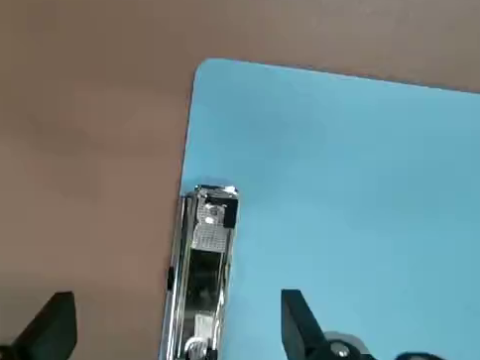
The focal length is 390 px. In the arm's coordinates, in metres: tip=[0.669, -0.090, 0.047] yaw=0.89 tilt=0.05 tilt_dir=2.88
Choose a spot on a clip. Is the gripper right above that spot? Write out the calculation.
Clip: at (204, 282)
Going straight down, the gripper lands at: (187, 266)
Error right in the image ~ 0.008 m
Error up in the image ~ -0.009 m
Image right, in the arm's axes = (cos(yaw), sin(yaw)) = (cos(0.89), sin(0.89)) = (0.629, 0.777)
Image up, in the arm's axes = (-sin(yaw), cos(yaw)) = (-0.777, 0.629)
Move = error right * image right + error up * image up = 0.008 * (0.629, 0.777) + (-0.009) * (-0.777, 0.629) = (0.012, 0.001) m
New position = tip + move = (0.669, -0.090) + (0.012, 0.001) = (0.681, -0.089) m
Length of the move = sqrt(0.012**2 + 0.001**2) = 0.012 m
Lined up (within 0.02 m)? 0.012 < 0.02, so yes
